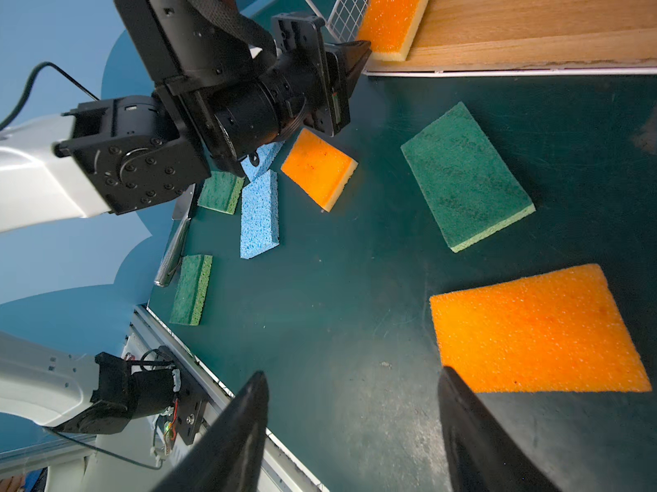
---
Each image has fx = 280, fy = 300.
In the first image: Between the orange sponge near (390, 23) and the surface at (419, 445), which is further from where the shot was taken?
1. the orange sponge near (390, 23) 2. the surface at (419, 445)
1
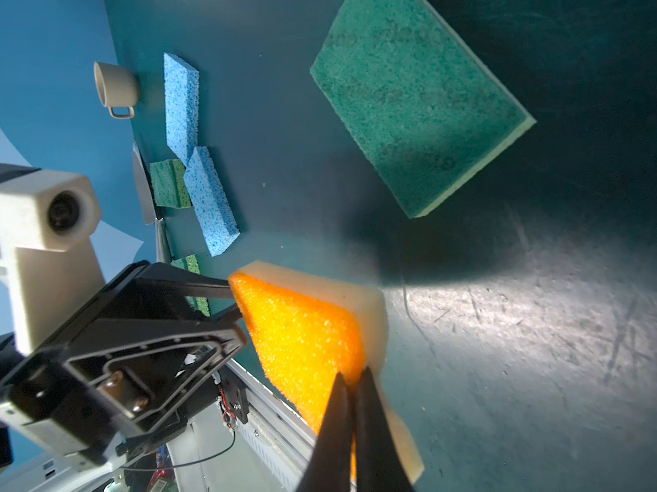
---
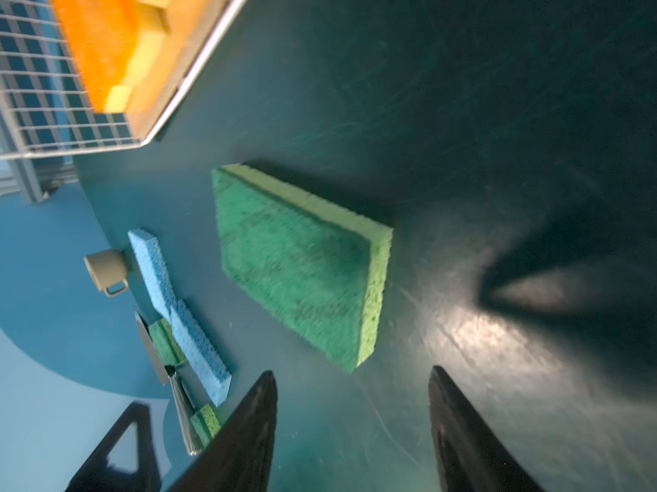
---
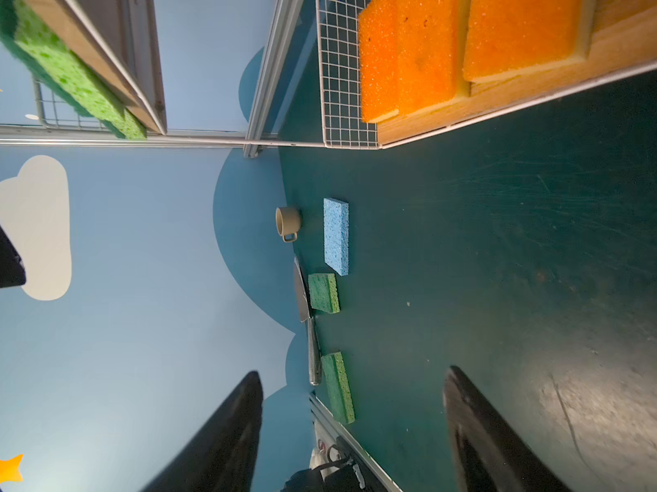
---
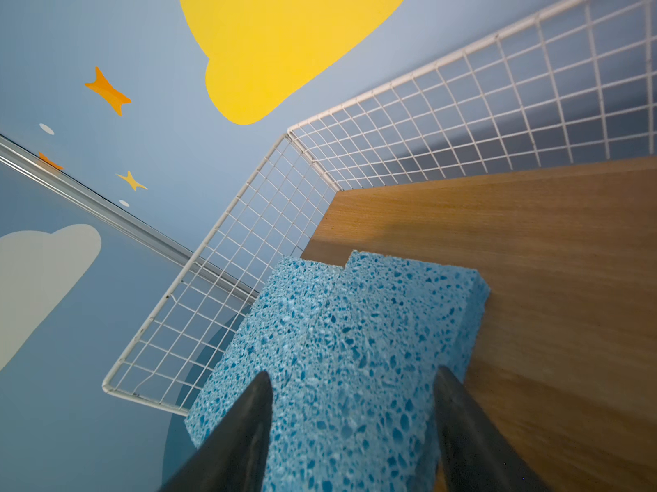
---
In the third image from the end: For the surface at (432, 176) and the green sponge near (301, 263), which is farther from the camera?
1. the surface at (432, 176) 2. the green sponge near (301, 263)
2
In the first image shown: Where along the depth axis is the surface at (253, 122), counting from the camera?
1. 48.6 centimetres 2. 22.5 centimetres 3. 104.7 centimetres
2
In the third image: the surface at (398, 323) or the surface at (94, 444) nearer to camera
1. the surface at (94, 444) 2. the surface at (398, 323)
2
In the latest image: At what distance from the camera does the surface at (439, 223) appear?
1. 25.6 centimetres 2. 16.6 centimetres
2
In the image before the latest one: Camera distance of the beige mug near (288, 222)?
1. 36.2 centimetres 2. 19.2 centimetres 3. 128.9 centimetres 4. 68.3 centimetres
4
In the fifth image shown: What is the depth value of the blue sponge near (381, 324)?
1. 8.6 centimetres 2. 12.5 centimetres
2
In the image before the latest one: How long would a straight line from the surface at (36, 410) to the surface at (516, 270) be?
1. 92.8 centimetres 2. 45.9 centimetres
1
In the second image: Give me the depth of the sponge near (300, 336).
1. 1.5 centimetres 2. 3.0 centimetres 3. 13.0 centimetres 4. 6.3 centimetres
3
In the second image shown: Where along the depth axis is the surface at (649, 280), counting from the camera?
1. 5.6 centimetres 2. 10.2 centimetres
2
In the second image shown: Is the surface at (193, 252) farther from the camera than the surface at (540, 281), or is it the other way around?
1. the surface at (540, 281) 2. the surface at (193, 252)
2
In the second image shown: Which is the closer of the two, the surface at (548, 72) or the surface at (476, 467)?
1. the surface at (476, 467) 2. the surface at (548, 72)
2
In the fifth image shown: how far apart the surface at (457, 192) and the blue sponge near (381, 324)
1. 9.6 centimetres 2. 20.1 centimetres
1
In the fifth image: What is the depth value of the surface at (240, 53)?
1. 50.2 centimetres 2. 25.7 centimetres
2
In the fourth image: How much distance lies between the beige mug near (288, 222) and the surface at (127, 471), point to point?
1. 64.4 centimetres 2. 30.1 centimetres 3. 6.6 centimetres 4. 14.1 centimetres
1
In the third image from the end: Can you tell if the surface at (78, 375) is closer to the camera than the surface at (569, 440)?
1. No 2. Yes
1
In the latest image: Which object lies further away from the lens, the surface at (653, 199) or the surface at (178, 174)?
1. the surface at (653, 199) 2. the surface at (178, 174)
2
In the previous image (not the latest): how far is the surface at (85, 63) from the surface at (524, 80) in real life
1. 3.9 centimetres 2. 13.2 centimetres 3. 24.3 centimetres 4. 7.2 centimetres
3
